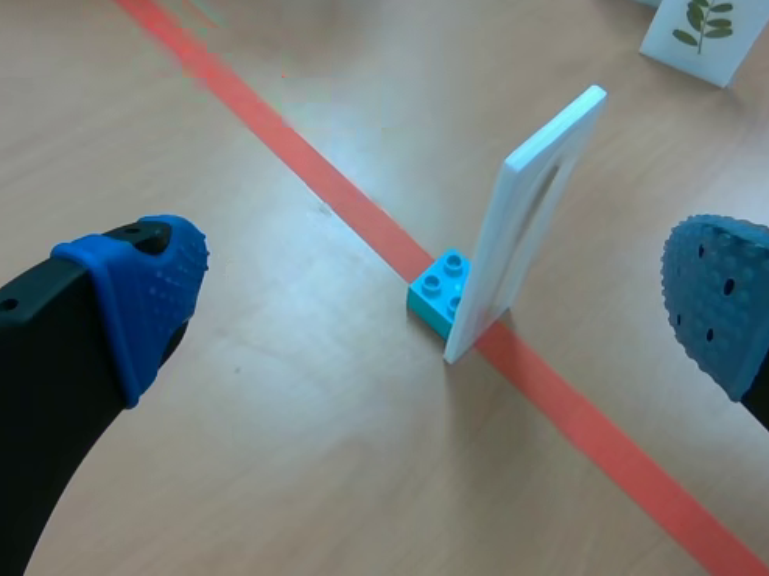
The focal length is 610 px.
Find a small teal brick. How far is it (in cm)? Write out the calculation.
Position in the image: (435, 291)
Edge pixels: (426, 321), (448, 251)
Span in pixels = √((448 - 426)² + (321 - 251)²) = 73 px
Physical span ≈ 3.4 cm
Distance = focal length · physical span / span in pixels = 610 · 3.4 / 73 = 28.4 cm
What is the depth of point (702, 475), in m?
0.262
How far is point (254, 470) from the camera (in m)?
0.254
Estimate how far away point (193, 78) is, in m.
0.369
